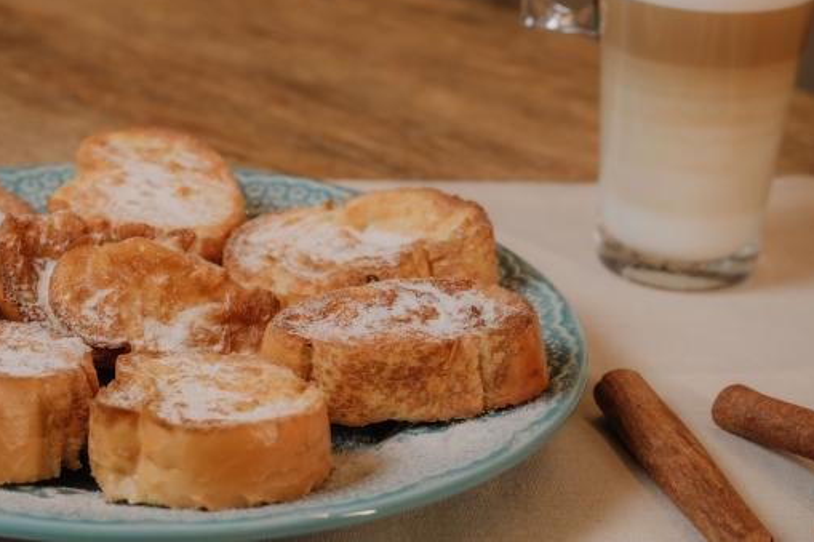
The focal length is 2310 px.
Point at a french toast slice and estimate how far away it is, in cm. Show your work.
Pixel: (413, 350)
Opposite edges: (263, 347), (544, 357)
Size in pixels = sqrt((544 - 263)^2 + (357 - 347)^2) = 281 px
Physical size: about 7.8 cm
Depth = focal length * physical size / size in pixels = 2310 * 7.8 / 281 = 64.1 cm
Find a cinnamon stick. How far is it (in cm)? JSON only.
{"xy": [773, 422], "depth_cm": 66.8}
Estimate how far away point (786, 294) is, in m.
0.799
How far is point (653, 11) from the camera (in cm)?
76.1
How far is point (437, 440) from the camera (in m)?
0.629
